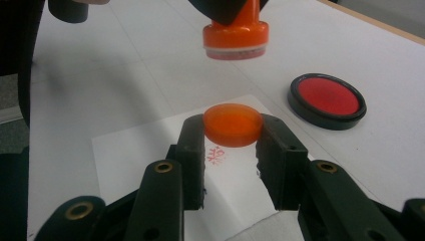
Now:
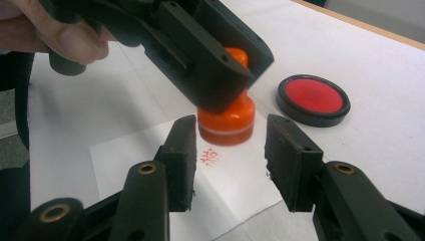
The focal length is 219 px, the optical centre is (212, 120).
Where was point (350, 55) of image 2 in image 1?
[366, 55]
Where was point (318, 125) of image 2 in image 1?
[331, 127]
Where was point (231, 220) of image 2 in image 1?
[236, 224]
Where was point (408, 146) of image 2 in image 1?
out of view
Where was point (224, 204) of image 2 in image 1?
[229, 206]
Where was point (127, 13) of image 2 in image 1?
moved
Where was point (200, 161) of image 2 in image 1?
[207, 159]
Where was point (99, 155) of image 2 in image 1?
[102, 147]
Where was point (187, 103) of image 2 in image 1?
[195, 98]
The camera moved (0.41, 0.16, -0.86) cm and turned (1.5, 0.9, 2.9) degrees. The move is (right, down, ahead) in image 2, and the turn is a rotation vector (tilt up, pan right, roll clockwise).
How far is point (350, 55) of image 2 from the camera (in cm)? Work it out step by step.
Match in image 1: (366, 55)
Lens distortion: small
Without the rotation = (366, 55) rotated by (-1.5, -0.9, -2.9) degrees = (356, 54)
Parallax in x = 356 - 350 = 6 px, too small to triangulate
Depth by eye: about 30.3 cm
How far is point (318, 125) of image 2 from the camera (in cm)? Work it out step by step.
Match in image 1: (331, 127)
Lens distortion: small
Without the rotation = (331, 127) rotated by (-1.5, -0.9, -2.9) degrees = (327, 127)
Parallax in x = 327 - 318 = 9 px, too small to triangulate
Depth by eye: about 19.7 cm
